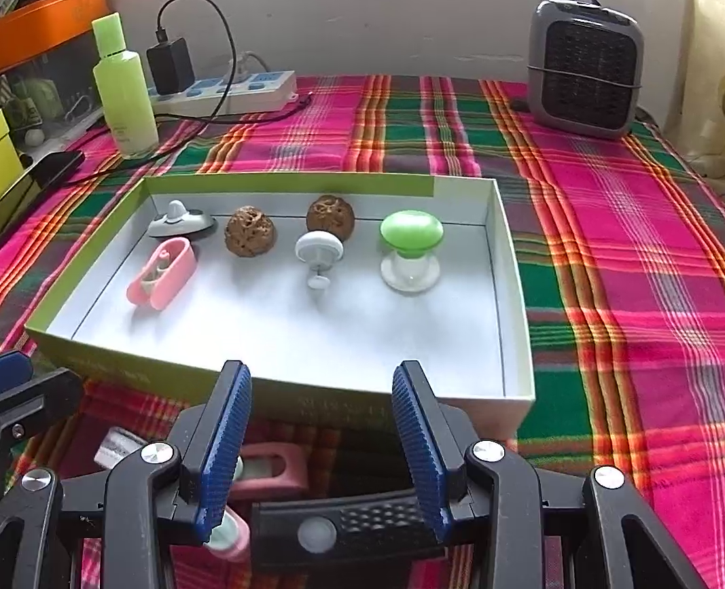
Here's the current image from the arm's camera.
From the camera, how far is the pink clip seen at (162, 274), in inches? around 8.8 in
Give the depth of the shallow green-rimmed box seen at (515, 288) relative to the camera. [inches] around 7.1 in
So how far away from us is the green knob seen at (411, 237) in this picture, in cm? around 20.6 cm
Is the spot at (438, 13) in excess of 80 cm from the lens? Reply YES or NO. NO
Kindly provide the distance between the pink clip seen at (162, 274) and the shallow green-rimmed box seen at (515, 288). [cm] around 19.1 cm
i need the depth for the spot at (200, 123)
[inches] around 16.3 in
